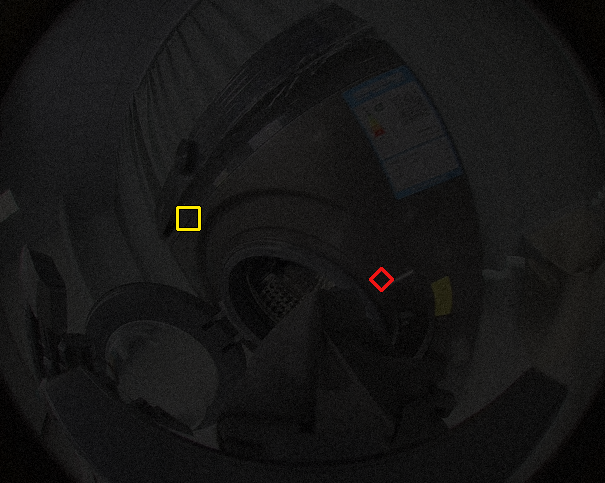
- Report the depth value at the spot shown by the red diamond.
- Around 7.0 inches.
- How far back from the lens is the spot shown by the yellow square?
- It's roughly 10.8 inches from the lens.
